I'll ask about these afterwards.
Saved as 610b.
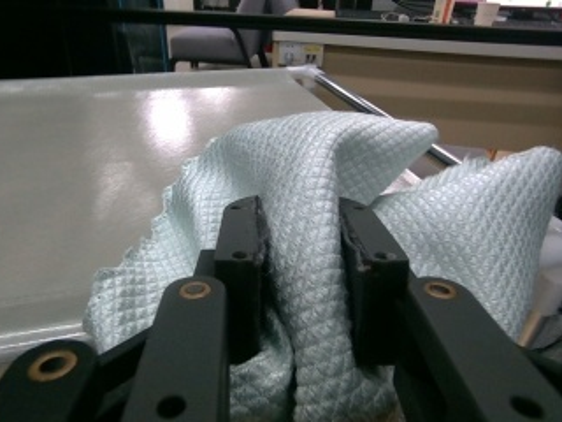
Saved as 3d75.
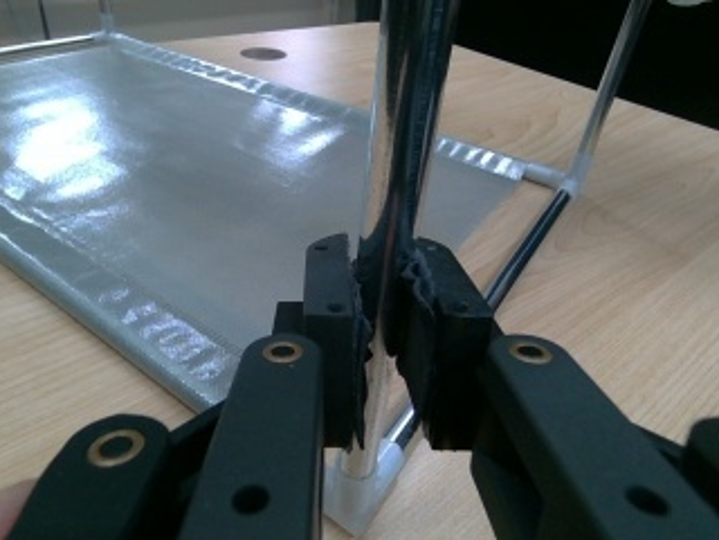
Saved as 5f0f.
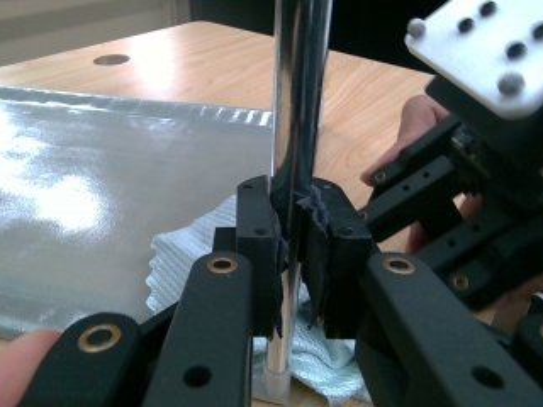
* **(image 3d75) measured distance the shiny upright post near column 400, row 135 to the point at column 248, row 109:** 1 foot
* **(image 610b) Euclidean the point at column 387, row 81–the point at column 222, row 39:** 7 feet
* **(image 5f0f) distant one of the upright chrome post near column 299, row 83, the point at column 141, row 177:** The point at column 141, row 177
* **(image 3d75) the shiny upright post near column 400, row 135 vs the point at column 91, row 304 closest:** The shiny upright post near column 400, row 135
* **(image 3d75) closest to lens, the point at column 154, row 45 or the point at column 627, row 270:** The point at column 627, row 270
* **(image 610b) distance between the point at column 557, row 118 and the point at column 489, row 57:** 1 foot
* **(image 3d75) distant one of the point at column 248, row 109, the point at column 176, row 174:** The point at column 248, row 109
